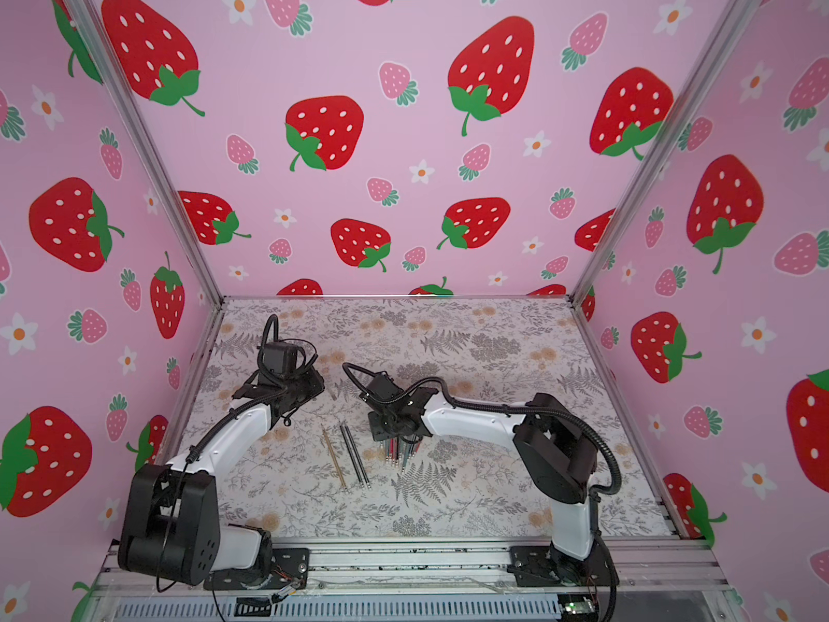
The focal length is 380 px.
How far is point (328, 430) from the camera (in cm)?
95.0
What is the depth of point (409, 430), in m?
0.666
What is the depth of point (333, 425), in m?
0.958
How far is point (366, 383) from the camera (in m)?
1.037
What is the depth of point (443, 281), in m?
1.233
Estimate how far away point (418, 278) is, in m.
1.222
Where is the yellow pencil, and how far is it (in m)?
(341, 476), 0.874 m
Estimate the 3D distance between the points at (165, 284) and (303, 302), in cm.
39.9
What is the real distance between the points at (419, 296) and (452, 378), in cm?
34.4
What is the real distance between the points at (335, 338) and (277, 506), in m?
0.487
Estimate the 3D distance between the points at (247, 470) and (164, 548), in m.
0.525
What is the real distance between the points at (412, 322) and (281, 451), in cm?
53.8
